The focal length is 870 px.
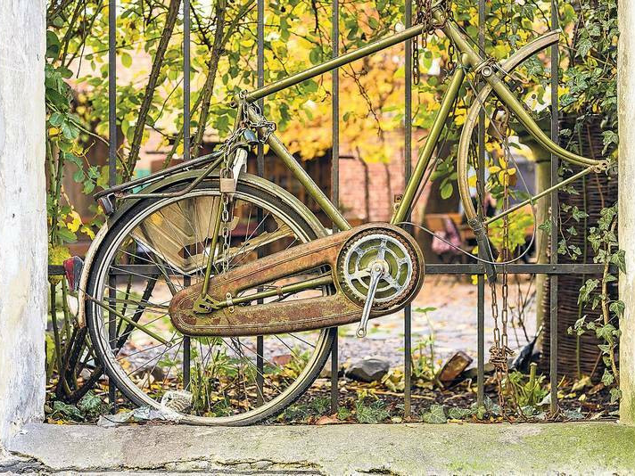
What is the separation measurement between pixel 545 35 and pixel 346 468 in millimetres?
1722

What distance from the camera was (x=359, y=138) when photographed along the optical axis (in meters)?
12.1

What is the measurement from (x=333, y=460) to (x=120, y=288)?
360 inches

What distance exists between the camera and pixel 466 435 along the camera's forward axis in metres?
3.04

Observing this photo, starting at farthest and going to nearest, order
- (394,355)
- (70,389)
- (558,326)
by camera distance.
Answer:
(394,355)
(558,326)
(70,389)

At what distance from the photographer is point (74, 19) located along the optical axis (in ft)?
13.6

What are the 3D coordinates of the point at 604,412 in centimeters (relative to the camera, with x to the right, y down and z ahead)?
(117, 71, 354)

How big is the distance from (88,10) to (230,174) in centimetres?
283

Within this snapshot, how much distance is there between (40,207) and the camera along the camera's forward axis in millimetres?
3218

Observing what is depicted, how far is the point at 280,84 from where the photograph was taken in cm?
322

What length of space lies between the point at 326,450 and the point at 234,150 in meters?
1.12

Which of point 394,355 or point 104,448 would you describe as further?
point 394,355

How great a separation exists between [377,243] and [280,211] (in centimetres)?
38

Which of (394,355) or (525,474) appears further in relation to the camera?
(394,355)

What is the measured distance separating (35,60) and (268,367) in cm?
201

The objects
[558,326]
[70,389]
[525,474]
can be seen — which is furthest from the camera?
[558,326]

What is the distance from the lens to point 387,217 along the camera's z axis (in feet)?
52.4

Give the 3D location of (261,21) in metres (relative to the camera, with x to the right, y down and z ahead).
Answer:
(-0.21, -0.81, 3.26)

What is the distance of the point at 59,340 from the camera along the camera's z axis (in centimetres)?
415

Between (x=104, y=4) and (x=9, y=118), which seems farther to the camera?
(x=104, y=4)

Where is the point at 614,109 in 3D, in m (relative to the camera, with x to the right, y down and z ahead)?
(1.16, -0.50, 3.38)

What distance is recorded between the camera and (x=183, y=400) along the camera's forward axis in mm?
3301

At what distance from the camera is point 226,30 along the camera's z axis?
5465 mm
